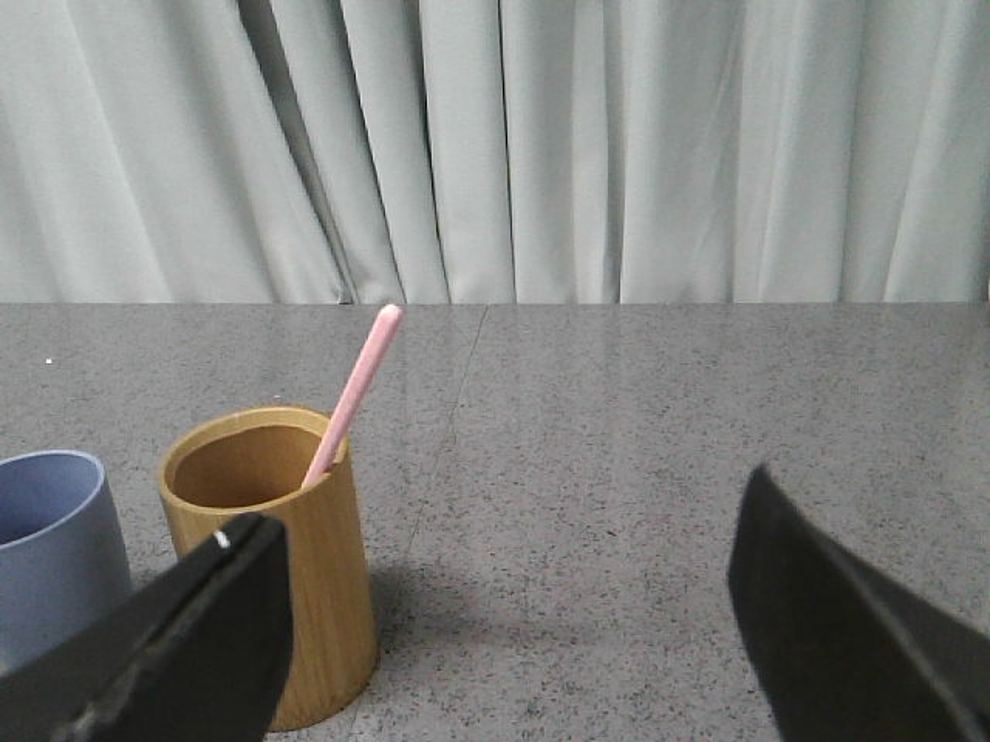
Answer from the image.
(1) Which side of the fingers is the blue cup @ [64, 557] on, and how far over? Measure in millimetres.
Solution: Left 196 mm.
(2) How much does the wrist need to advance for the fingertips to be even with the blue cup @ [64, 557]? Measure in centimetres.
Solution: Approximately 19.2 cm.
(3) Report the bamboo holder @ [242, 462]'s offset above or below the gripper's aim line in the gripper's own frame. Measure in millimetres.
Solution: Down 109 mm.
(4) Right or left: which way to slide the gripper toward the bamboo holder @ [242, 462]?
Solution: Left.
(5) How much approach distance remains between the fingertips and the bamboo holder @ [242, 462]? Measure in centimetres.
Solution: Approximately 23.0 cm.
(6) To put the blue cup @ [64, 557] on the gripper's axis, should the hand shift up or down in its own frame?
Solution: Down.
